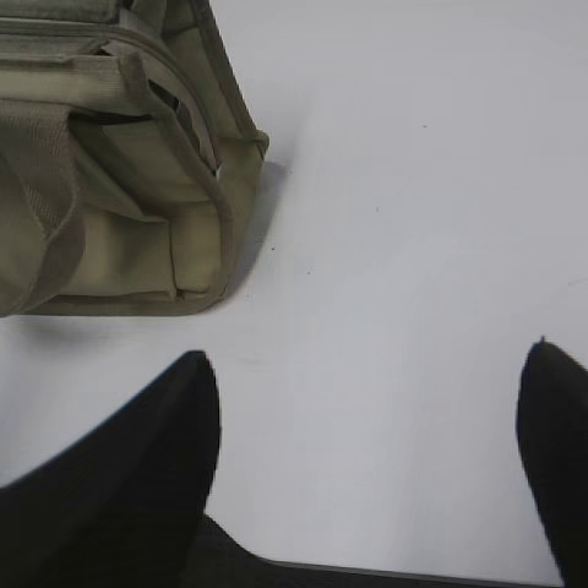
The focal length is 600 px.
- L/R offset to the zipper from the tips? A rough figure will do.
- left: 14 centimetres
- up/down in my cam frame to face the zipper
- up
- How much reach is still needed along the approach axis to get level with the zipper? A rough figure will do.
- approximately 18 centimetres
